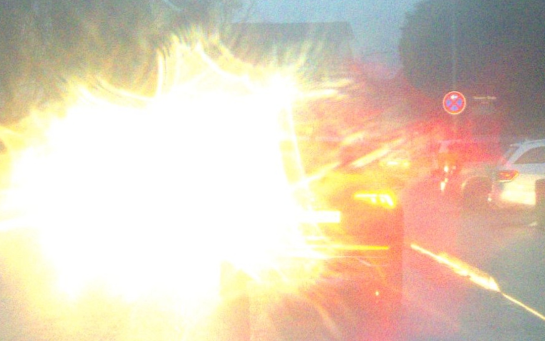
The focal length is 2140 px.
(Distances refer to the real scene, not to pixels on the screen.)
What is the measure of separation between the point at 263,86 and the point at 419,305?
2499 millimetres

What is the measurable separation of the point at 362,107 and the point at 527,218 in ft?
60.4

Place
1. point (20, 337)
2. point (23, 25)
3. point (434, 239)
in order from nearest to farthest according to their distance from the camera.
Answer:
1. point (20, 337)
2. point (434, 239)
3. point (23, 25)

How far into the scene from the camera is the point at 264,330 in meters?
20.0

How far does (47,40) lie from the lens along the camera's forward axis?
2679 inches

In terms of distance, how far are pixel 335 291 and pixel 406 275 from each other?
0.69m

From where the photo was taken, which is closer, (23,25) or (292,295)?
(292,295)

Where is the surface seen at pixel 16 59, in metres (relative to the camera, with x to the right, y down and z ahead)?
(-7.76, -3.36, 65.20)

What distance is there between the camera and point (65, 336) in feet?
56.9

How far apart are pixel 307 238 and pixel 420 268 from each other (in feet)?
3.61

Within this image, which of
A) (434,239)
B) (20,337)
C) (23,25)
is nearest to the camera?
(20,337)

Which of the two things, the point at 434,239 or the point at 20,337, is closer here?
the point at 20,337

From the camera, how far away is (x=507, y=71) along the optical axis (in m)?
56.4

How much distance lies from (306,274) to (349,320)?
1.88 feet

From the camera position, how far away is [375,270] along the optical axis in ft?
65.6

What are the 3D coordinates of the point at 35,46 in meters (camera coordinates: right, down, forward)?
(-7.45, -3.85, 67.52)

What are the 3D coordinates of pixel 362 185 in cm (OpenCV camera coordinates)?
(84, 14, 2004)

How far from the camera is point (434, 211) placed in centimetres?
2004

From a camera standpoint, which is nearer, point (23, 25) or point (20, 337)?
point (20, 337)

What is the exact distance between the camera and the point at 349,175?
20069mm

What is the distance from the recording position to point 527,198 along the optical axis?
38043 mm

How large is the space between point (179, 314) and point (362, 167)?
2194mm

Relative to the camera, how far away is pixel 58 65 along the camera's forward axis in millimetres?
65287
